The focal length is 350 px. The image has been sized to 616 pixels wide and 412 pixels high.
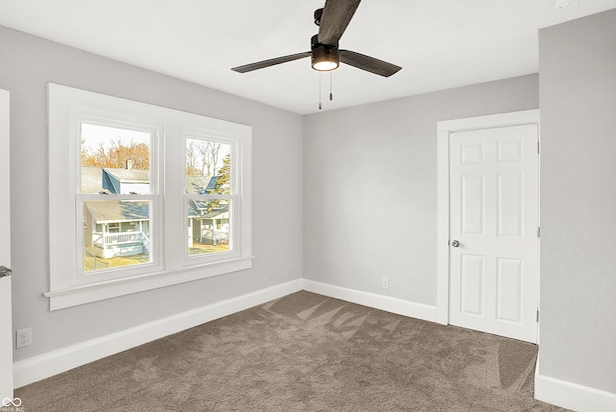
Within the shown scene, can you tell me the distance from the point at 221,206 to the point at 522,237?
3.11 metres

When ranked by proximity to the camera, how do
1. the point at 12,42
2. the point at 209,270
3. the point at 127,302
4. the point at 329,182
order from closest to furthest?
1. the point at 12,42
2. the point at 127,302
3. the point at 209,270
4. the point at 329,182

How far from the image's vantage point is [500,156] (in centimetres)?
335

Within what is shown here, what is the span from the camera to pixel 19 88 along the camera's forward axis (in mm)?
2460

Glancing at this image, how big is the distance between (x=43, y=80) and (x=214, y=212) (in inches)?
73.9

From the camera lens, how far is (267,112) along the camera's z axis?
437cm

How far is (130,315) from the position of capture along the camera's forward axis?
3.11m

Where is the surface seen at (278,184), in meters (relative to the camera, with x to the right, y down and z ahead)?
(-0.39, -0.28, 4.56)

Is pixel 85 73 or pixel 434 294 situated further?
pixel 434 294

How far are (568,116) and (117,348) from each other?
3.81 meters

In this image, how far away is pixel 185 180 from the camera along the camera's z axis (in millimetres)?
3503

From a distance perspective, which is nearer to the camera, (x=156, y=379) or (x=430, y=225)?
(x=156, y=379)

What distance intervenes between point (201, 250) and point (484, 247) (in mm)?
2927

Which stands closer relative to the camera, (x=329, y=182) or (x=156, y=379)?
(x=156, y=379)

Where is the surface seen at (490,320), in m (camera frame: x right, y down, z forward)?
(1.81, 1.13, 3.45)

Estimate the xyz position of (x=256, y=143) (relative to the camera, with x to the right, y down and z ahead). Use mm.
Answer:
(-629, -758, 4241)

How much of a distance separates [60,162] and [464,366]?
3.51 m

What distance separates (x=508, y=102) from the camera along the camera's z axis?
130 inches

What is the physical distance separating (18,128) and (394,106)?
3468 millimetres

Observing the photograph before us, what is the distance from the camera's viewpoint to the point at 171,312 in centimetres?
342

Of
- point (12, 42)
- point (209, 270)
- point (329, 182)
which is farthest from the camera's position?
point (329, 182)

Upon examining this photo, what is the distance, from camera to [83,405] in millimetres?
2265

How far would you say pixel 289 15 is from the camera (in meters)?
2.19
